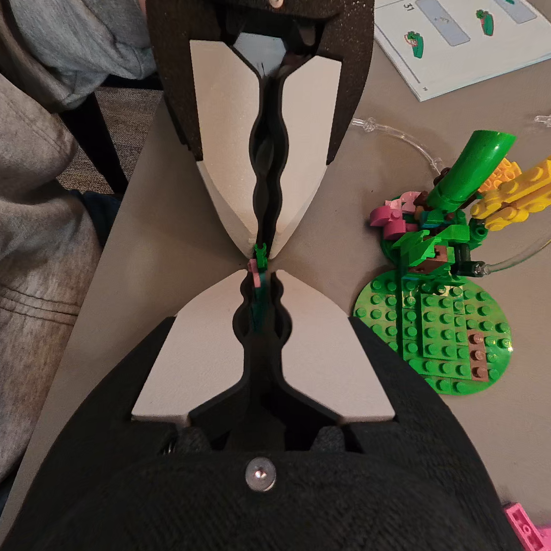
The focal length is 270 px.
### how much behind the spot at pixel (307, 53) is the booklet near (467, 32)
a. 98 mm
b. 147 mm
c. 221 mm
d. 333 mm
a. 98 mm

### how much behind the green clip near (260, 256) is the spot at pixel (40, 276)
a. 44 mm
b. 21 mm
a. 44 mm

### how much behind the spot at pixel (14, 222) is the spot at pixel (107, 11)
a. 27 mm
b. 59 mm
a. 27 mm

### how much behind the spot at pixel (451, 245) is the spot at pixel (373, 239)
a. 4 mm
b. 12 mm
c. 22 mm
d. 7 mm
c. 22 mm

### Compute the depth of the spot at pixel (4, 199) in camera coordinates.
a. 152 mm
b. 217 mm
a. 152 mm

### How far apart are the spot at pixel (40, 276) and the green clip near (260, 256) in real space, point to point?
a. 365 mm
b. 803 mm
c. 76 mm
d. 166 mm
d. 166 mm

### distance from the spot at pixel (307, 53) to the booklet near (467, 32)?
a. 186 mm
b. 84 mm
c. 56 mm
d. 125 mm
a. 186 mm

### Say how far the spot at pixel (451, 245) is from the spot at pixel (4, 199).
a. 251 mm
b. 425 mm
a. 251 mm

